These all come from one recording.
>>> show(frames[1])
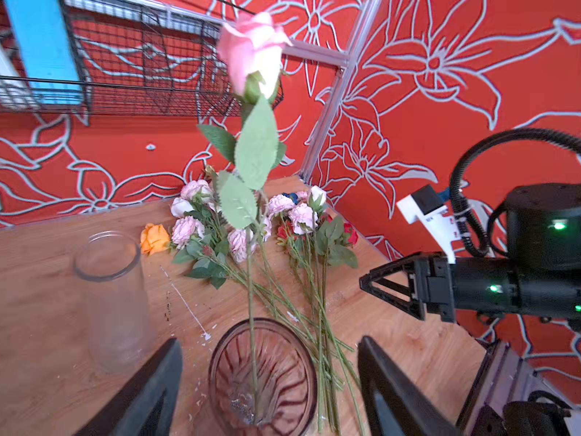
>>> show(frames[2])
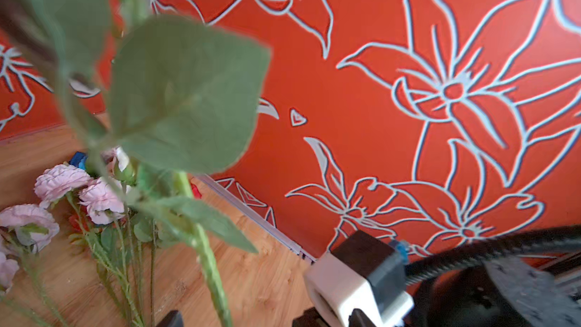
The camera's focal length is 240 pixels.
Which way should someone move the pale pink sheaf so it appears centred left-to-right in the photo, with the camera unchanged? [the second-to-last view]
right
